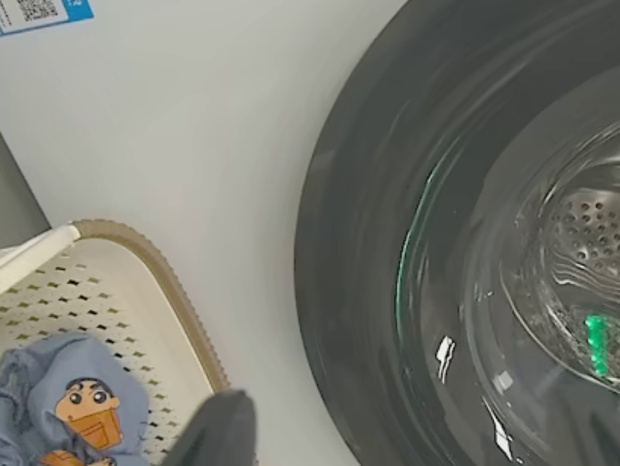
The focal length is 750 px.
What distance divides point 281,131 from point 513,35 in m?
0.15

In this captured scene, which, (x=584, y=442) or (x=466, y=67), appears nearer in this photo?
(x=584, y=442)

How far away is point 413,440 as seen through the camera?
1.530 ft

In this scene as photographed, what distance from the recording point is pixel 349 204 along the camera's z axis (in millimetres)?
400

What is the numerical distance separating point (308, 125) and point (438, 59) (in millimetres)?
99

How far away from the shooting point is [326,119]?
1.274ft

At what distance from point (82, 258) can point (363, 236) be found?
17.2cm

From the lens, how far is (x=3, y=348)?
0.50m

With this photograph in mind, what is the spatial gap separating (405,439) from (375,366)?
0.191ft

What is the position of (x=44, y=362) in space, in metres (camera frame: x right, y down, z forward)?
(-0.158, 0.079, 0.475)

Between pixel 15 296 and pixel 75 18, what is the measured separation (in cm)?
17.5

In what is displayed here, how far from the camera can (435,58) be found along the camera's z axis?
0.34 meters

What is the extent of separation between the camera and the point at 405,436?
466 mm

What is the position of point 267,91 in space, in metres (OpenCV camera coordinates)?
(-0.023, -0.076, 0.421)

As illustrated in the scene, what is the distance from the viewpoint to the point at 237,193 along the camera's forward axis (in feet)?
1.52

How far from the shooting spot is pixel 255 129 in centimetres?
43.7

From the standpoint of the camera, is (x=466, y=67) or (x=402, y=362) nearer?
(x=466, y=67)

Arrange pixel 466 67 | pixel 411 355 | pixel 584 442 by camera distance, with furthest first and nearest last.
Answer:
pixel 411 355 > pixel 466 67 > pixel 584 442

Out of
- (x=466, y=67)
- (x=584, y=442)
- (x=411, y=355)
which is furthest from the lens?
(x=411, y=355)

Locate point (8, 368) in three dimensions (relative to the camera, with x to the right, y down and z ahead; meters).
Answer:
(-0.184, 0.084, 0.488)

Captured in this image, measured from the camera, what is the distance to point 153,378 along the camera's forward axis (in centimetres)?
51.6

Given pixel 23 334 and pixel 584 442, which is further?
pixel 23 334

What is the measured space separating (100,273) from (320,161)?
0.17 m
